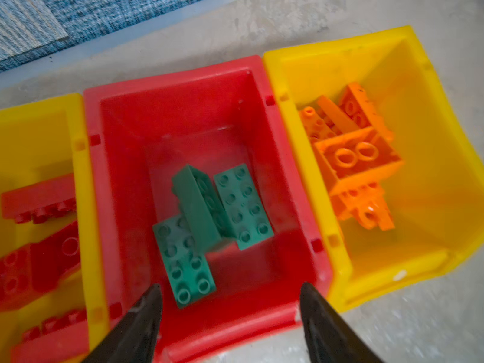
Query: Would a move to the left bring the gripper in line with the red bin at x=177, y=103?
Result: Yes.
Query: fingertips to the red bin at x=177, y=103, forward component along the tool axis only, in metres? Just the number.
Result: 0.097
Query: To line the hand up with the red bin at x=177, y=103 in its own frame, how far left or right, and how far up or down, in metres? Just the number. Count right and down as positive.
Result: -0.037, -0.064
